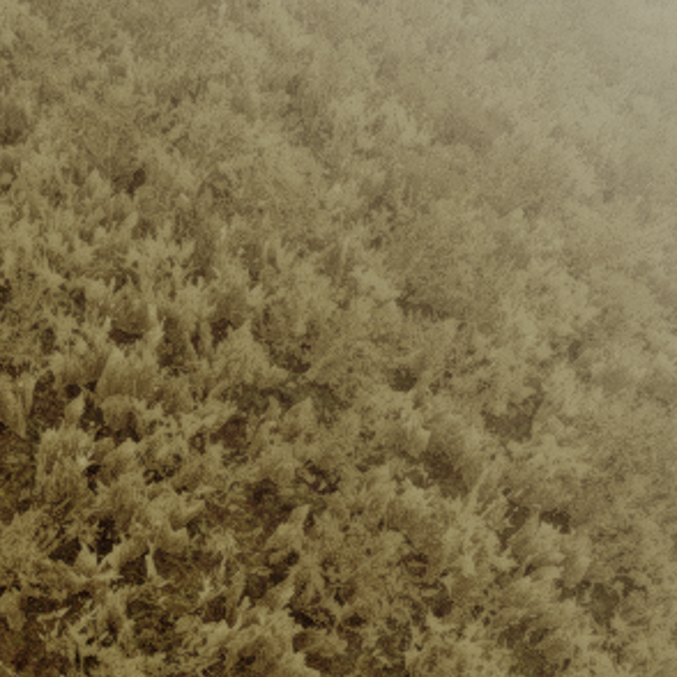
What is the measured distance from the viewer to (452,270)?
5564 millimetres

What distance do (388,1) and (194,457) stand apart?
5.51m

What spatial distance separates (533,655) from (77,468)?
2.69m

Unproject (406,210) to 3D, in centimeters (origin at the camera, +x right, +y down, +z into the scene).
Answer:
(45, -83, 520)

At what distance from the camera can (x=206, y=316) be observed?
4423 millimetres

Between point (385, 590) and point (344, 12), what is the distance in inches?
207

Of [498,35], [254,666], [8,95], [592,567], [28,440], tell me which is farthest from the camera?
[498,35]

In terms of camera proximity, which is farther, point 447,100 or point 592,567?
point 447,100

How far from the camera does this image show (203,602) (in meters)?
3.44

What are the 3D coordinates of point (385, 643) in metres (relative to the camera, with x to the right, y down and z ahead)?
(0.24, 1.61, 3.71)

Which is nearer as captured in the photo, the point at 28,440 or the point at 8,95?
the point at 28,440

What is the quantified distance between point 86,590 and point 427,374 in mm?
2401

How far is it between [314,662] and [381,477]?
1079 mm

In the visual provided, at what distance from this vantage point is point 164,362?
434cm

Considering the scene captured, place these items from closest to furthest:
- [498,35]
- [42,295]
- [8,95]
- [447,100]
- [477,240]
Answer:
[42,295], [8,95], [477,240], [447,100], [498,35]

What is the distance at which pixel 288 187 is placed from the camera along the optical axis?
4.87 metres

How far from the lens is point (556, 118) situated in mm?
7945

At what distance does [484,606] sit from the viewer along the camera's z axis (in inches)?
155

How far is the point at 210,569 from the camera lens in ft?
11.8

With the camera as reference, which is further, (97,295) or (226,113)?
(226,113)

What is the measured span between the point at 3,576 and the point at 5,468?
26.5 inches

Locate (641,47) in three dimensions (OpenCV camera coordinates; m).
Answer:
(3.64, -3.44, 9.67)

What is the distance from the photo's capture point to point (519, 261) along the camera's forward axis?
21.0 feet
